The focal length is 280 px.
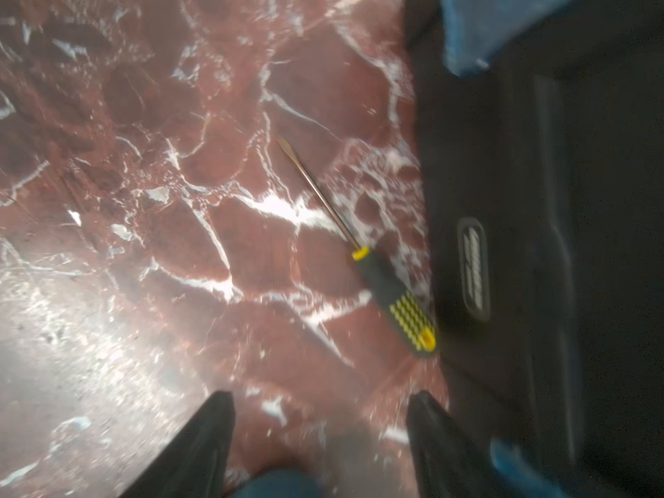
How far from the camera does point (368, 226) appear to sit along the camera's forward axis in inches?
8.84

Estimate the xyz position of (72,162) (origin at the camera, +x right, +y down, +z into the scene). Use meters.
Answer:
(-0.159, -0.050, 0.163)

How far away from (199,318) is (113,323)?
0.051 metres

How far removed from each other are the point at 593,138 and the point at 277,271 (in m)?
0.178

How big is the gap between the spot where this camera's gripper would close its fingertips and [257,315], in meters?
0.117

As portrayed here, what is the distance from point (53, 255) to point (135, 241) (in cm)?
4.6

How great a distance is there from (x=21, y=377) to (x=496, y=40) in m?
0.313

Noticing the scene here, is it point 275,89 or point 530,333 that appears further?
point 275,89

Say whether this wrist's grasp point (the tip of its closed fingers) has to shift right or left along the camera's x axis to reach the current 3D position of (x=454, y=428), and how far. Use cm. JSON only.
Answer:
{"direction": "right", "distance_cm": 3.6}

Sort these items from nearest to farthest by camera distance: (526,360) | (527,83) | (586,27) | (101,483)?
(586,27) → (527,83) → (526,360) → (101,483)

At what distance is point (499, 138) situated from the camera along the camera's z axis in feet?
0.483

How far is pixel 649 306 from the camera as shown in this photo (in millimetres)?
110

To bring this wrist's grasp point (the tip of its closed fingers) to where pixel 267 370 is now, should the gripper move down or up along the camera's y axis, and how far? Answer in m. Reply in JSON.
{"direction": "down", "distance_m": 0.034}

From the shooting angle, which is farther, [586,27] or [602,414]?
[602,414]

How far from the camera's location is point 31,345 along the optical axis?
6.34 inches

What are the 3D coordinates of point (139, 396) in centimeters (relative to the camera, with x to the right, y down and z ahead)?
(-12.8, 9.1, 18.0)

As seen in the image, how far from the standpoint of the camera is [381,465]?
0.239 metres

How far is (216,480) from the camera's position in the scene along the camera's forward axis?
81mm

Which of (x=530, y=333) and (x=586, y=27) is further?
(x=530, y=333)

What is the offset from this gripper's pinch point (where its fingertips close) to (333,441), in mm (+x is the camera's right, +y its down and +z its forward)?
(4, 93, 128)

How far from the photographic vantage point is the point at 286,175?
0.666 feet

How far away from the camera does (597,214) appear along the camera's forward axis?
11.9 cm

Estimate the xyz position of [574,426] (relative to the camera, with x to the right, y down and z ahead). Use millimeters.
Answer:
(113, 77, 137)

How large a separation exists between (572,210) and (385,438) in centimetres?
20.7

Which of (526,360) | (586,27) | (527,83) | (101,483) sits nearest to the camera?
(586,27)

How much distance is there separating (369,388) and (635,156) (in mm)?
203

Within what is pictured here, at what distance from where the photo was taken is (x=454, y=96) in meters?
0.177
